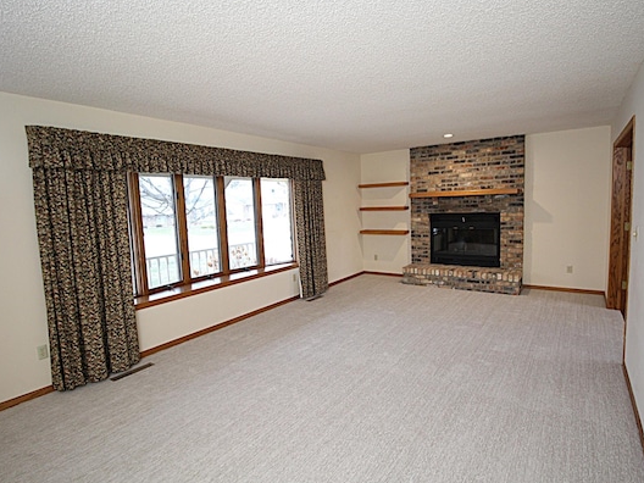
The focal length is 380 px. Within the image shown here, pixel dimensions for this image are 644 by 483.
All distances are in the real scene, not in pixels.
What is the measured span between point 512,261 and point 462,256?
779mm

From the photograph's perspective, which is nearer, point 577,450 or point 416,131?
point 577,450

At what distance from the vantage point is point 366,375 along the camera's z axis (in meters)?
3.17

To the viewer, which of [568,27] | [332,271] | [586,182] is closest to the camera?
[568,27]

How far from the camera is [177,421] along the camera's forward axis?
2615 millimetres

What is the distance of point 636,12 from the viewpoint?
1885 mm

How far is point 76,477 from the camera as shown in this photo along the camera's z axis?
212cm

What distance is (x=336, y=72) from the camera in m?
2.58

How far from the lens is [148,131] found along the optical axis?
3794mm

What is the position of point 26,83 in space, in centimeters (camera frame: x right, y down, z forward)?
(-205, -109, 267)

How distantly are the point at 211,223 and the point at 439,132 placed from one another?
324cm

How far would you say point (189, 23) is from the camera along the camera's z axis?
6.07ft

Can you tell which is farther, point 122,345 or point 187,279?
point 187,279

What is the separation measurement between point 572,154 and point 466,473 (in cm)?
504

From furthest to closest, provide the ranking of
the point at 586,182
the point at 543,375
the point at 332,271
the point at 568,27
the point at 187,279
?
the point at 332,271 → the point at 586,182 → the point at 187,279 → the point at 543,375 → the point at 568,27

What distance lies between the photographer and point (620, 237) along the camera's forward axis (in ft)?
14.4

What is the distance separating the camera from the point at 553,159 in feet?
18.2

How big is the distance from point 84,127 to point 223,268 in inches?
88.5

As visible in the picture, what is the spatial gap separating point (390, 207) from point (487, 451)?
517 cm

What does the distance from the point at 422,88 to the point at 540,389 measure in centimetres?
247

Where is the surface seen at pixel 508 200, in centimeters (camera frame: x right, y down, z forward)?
(290, -64, 592)

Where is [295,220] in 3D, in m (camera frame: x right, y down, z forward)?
(-0.39, -0.32, 5.65)

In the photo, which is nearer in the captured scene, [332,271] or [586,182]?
[586,182]
